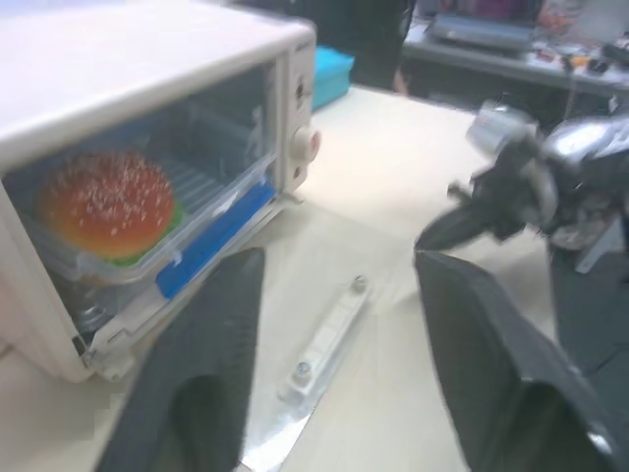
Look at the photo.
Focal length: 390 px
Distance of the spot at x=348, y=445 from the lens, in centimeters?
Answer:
24.3 centimeters
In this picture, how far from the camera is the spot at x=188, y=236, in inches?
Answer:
11.3 inches
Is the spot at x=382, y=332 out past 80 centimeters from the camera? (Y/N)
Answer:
N
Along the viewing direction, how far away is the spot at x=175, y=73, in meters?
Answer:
0.208 meters
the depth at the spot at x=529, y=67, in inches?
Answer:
41.3 inches
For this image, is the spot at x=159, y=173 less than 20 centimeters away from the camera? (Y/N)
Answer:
N
